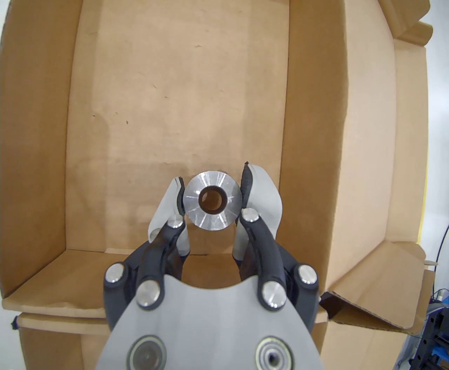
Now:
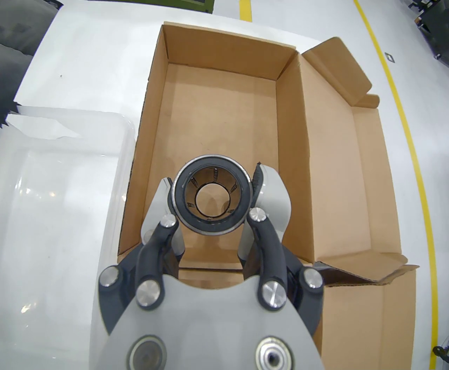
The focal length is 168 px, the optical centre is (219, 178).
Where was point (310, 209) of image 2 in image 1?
[334, 213]
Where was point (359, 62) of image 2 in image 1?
out of view
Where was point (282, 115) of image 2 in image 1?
[300, 36]
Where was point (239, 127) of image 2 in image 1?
[223, 56]
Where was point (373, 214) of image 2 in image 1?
[395, 195]
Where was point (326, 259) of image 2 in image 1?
[339, 282]
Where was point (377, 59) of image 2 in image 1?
out of view
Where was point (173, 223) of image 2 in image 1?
on the gripper
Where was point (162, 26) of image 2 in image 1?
out of view
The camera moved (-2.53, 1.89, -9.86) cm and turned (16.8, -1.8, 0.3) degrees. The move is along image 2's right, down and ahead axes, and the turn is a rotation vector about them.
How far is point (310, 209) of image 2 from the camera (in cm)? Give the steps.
Same point in image 1: (334, 213)
Lens distortion: small
Without the rotation = (334, 213) rotated by (-16.8, 1.8, -0.3) degrees = (356, 270)
Parallax in y = 270 - 209 = 61 px
Pixels from centre = 270 - 178 = 92 px
Depth = (focal length · move down - pixels from centre · move ahead) / parallax = (168 · 1.89 - 92 · (-9.86)) / 61 = (317.52 - (-907.12)) / 61 = 1224.64 / 61 = 20.1 cm
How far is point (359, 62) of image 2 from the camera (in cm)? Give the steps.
Same point in image 1: out of view, so can't triangulate
Depth by eye ≈ 133.1 cm
